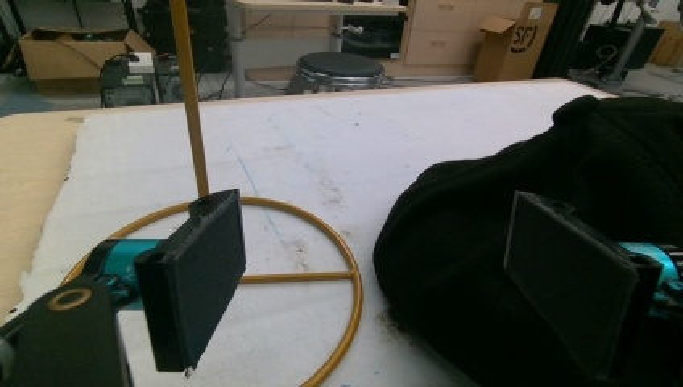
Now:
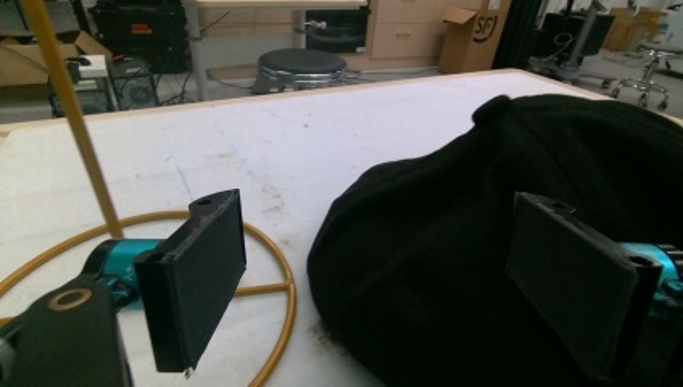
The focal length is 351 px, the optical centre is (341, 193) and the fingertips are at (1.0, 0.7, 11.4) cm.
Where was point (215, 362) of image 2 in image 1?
[287, 339]
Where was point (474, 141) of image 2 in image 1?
[556, 139]
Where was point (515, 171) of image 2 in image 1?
[610, 169]
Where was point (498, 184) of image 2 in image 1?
[590, 182]
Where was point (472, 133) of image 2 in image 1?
[552, 132]
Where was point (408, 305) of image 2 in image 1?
[495, 295]
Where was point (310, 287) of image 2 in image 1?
[376, 277]
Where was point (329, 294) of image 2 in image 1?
[402, 283]
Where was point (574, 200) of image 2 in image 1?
[678, 199]
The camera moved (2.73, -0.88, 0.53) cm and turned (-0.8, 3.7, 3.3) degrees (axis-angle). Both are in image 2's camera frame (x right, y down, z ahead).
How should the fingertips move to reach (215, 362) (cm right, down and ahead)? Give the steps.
Match in image 1: (287, 339)
Lens distortion: small
Corrected for the turn = (287, 339) rotated by (0.8, -3.7, -3.3) degrees = (272, 338)
Parallax in x = 272 - 215 = 57 px
Pixels from centre = 272 - 341 = -69 px
Depth = (focal length × move right - pixels from centre × move ahead) / parallax = (351 × 2.73 - (-69) × 0.53) / 57 = (958.23 - (-36.57)) / 57 = 994.8 / 57 = 17.5 cm
Right of the camera = (x - centre x) × depth / focal length = (215 - 341) × 17.5 / 351 = -6.3 cm
Down from the camera = (y - centre y) × depth / focal length = (362 - 193) × 17.5 / 351 = 8.4 cm
From the fingertips = (right, down, depth) - fingertips = (-6.3, 8.4, 17.5) - (1.0, 0.7, 11.4) = (-7.3, 7.7, 6.1) cm
Between the fingers? no
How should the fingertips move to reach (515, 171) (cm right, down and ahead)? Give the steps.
Match in image 1: (610, 169)
Lens distortion: small
Corrected for the turn = (610, 169) rotated by (0.8, -3.7, -3.3) degrees = (574, 151)
Parallax in x = 574 - 515 = 59 px
Pixels from centre = 574 - 341 = 233 px
Depth = (focal length × move right - pixels from centre × move ahead) / parallax = (351 × 2.73 - 233 × 0.53) / 59 = (958.23 - 123.49) / 59 = 834.74 / 59 = 14.1 cm
Right of the camera = (x - centre x) × depth / focal length = (515 - 341) × 14.1 / 351 = 7.0 cm
Down from the camera = (y - centre y) × depth / focal length = (171 - 193) × 14.1 / 351 = -0.9 cm
From the fingertips = (right, down, depth) - fingertips = (7.0, -0.9, 14.1) - (1.0, 0.7, 11.4) = (6.0, -1.6, 2.7) cm
Between the fingers? no
